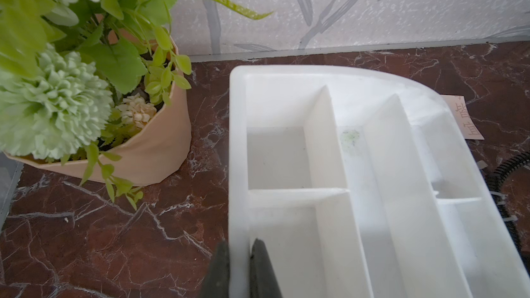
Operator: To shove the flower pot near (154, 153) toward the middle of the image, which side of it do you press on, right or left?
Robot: left
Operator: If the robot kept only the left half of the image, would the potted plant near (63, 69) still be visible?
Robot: yes
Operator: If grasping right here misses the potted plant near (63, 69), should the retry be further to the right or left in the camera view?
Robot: left
